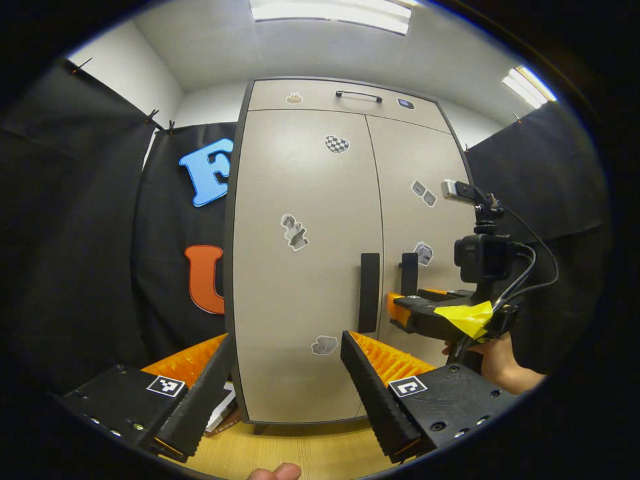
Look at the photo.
Input: Tell me how much more distant the spot at pixel (x=177, y=185) is than the spot at pixel (x=129, y=232). I need it in inches.
Output: 5.5 inches
Input: Tell me how much more distant the spot at pixel (x=268, y=252) is than the spot at pixel (x=383, y=381). I need it in inches.
Output: 9.2 inches
Input: What's the distance to the spot at pixel (x=287, y=347) from the camera position? I need it in inches.
Output: 11.8 inches
Input: How far do you reckon the spot at pixel (x=129, y=232) is from the spot at pixel (x=287, y=347)? I need it in inches.
Output: 29.0 inches
Input: What's the depth to the spot at pixel (x=230, y=229)? I need it in inches.
Output: 11.8 inches
